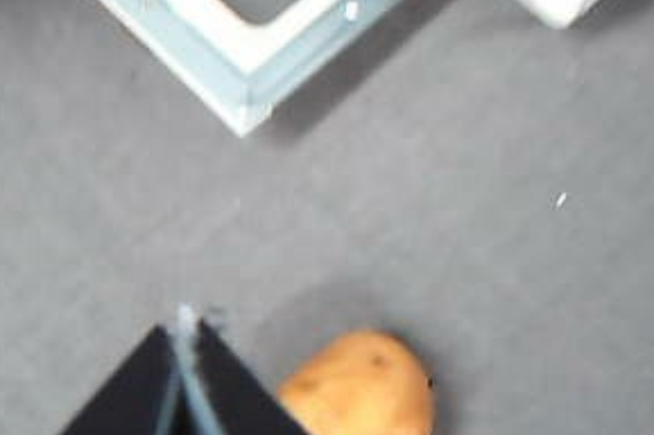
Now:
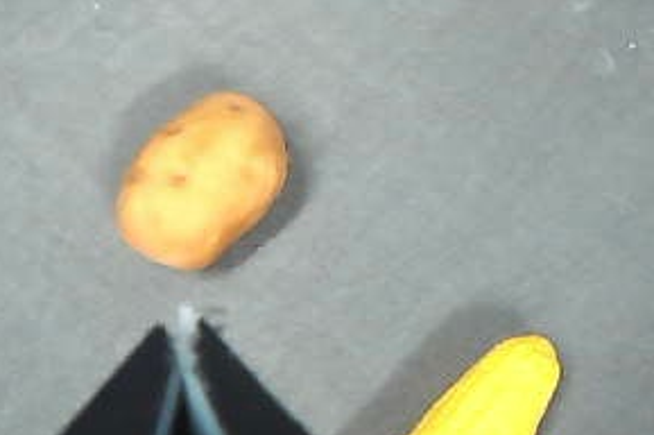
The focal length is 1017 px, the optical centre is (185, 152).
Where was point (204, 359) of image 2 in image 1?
on the gripper
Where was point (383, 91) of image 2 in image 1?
[546, 321]
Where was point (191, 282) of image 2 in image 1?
out of view
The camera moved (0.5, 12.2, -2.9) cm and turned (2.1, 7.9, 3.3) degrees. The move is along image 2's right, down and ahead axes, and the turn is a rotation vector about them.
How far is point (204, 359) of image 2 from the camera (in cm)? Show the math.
Match in image 1: it moves with the camera, so can't triangulate
Depth ≈ 11.7 cm
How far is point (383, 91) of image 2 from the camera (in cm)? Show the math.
Match in image 1: (546, 321)
Lens distortion: small
With the camera's turn undone = (546, 321) rotated by (-2.1, -7.9, -3.3) degrees = (406, 336)
Disparity in y = 336 − 91 = 245 px
Pixels from centre = 336 − 152 = 184 px
Depth = (focal length × move down − pixels from centre × move ahead) / disparity = (1017 × 12.2 − 184 × (-2.9)) / 245 = (12407.4 − (-533.6)) / 245 = 12941 / 245 = 52.8 cm
